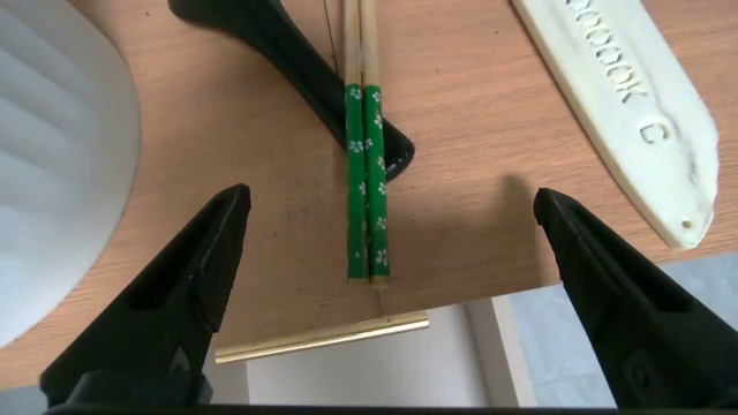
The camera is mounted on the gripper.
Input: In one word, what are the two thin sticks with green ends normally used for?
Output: Eating
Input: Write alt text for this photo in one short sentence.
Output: A pair of chopsticks with green patterned ends lies on a wooden surface between two black gripper fingers.
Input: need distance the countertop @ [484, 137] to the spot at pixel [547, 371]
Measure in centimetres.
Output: In the real scene, the countertop @ [484, 137] and the spot at pixel [547, 371] are separated by 87.7 cm, point to point.
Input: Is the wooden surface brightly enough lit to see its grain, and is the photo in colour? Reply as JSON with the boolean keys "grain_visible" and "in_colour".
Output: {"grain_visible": true, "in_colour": true}
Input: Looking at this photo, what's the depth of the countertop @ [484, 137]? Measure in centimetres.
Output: The countertop @ [484, 137] has a depth from the camera of 16.1 cm.
